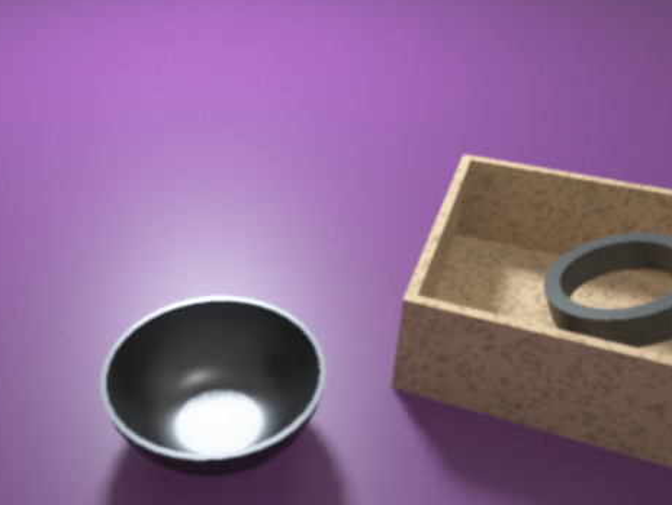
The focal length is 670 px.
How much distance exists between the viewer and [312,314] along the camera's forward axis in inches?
19.59

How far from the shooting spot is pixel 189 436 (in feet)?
1.29

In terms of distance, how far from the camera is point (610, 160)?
0.72 meters

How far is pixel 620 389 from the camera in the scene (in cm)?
38.4

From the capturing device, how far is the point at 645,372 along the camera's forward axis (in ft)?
1.22

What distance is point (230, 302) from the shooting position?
16.91 inches

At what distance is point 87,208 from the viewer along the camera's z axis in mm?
604
